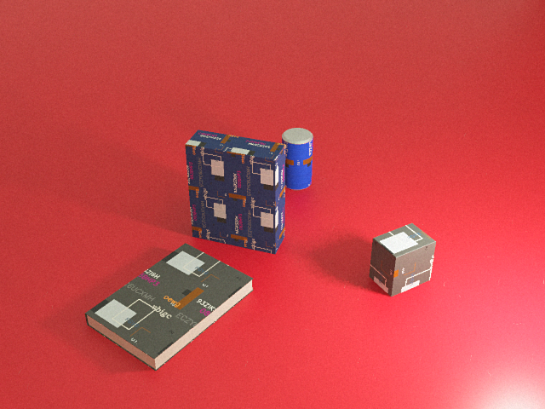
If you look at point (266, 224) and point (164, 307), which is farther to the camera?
point (266, 224)

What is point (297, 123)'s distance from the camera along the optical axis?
181.2 centimetres

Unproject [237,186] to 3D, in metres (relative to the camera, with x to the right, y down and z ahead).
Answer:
(-0.065, -0.034, 1.316)

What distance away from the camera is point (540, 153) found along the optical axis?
5.524 ft

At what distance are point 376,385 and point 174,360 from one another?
32.1 centimetres

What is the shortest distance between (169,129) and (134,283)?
61.3cm

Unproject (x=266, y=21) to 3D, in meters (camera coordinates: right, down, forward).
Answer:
(-0.021, -0.608, 2.396)

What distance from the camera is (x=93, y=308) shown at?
1.214m

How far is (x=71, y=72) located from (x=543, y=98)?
1.311 metres

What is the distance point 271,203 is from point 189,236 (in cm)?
20.9

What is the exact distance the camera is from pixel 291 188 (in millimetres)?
1555

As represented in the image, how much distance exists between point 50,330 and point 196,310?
25.0 cm

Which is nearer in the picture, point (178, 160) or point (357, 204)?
point (357, 204)

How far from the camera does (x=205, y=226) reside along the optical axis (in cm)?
139.6

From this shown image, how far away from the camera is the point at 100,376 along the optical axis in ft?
3.695

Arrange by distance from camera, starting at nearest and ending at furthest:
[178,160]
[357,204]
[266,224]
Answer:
[266,224] → [357,204] → [178,160]

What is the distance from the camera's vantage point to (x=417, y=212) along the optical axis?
1.491 meters

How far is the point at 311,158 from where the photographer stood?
1.530 m

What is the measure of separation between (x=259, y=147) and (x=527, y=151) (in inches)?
29.03

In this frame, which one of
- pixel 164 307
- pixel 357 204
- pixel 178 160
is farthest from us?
pixel 178 160

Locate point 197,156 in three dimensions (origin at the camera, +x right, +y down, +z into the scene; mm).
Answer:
(-138, -88, 1309)

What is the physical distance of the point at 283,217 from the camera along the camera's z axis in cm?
138.9
